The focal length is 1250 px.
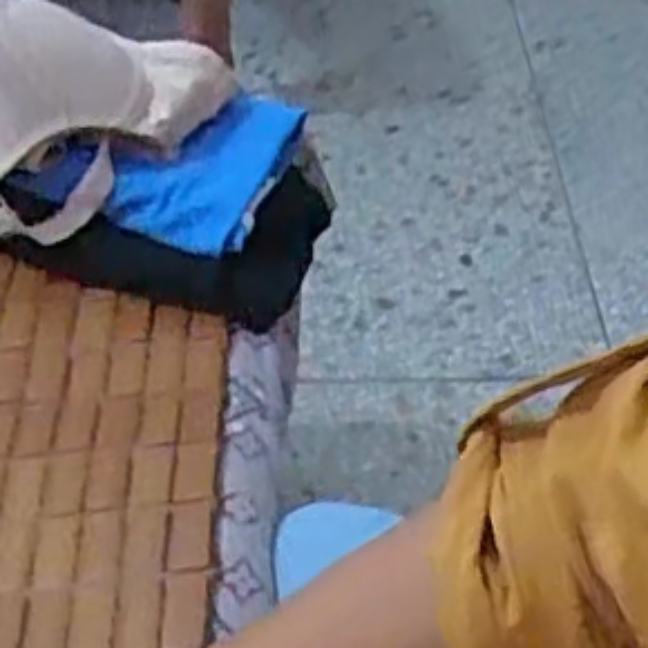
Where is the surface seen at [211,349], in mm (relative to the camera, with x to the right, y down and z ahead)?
(-63, 15, 719)

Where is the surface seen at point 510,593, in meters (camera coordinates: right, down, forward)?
(0.058, 0.084, 0.382)

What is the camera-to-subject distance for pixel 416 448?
4.040 ft

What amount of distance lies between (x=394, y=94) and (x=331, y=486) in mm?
723

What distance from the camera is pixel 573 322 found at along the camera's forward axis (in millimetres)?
1412

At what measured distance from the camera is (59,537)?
630 millimetres

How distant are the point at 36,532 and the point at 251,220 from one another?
227 mm

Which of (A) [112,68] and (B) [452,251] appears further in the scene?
(B) [452,251]

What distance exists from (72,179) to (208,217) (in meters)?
0.081

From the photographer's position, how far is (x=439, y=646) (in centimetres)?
42.5

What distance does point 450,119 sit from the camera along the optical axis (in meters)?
1.731

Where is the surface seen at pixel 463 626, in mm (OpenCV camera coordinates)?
(44, 95, 385)

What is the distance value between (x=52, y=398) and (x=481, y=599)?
0.376m

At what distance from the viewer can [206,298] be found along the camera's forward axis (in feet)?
2.443

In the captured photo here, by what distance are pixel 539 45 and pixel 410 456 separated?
89.3cm

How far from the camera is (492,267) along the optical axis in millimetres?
1485

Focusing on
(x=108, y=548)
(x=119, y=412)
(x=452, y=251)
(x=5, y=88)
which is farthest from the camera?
(x=452, y=251)

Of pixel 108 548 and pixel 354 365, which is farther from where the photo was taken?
pixel 354 365

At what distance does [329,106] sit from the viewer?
1672mm

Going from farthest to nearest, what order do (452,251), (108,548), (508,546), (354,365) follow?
(452,251), (354,365), (108,548), (508,546)

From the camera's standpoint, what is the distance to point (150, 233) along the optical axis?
75.9cm

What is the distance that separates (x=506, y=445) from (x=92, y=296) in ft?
1.342

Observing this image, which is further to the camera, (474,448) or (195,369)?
(195,369)
